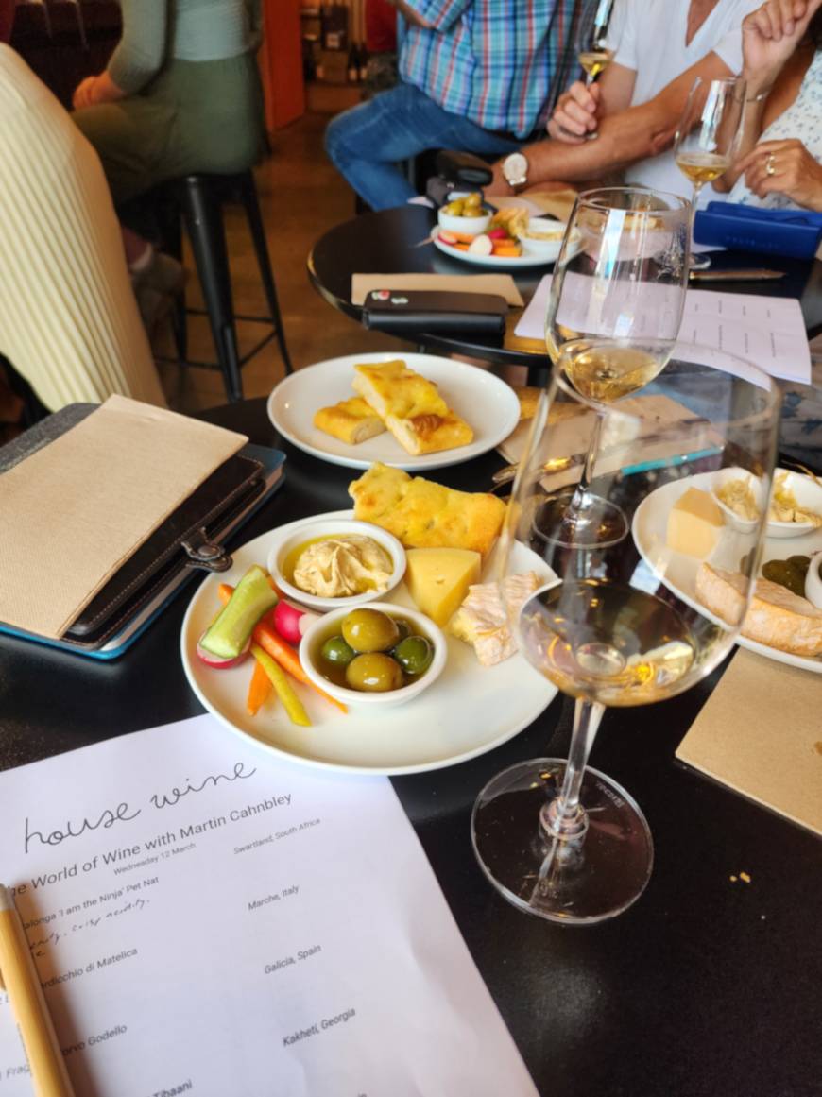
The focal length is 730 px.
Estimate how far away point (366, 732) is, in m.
0.389
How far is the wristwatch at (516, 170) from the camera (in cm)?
120.0
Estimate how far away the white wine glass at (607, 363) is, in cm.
44.9
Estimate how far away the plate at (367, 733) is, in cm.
40.1
